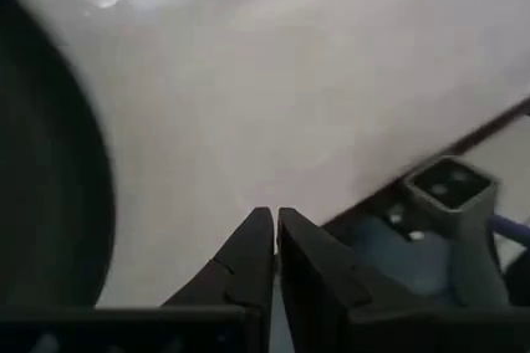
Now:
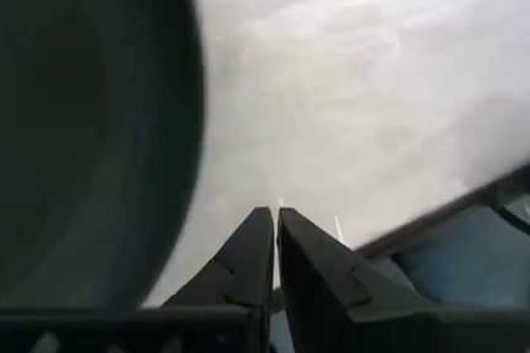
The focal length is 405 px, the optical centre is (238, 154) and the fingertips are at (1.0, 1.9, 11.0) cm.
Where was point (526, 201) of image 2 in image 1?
[395, 210]
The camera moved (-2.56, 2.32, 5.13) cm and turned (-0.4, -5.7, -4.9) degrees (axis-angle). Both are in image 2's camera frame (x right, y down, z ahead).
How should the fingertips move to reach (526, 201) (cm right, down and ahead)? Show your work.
Same point in image 1: (395, 210)
Lens distortion: small
Without the rotation = (395, 210) rotated by (0.4, 5.7, 4.9) degrees = (438, 225)
Shift in x = 438 - 526 = -88 px
Pixels from centre = 438 - 238 = 200 px
Depth = (focal length * move right - pixels from centre * move ahead) / shift = (405 * (-2.56) - 200 * 5.13) / (-88) = (-1036.8 - 1026) / (-88) = -2062.8 / (-88) = 23.4 cm
Right of the camera: about 16.9 cm
Down from the camera: about 2.8 cm
Offset = (right, down, depth) - fingertips = (16.9, 2.8, 23.4) - (1.0, 1.9, 11.0) = (15.9, 0.9, 12.4) cm
Between the fingers? no
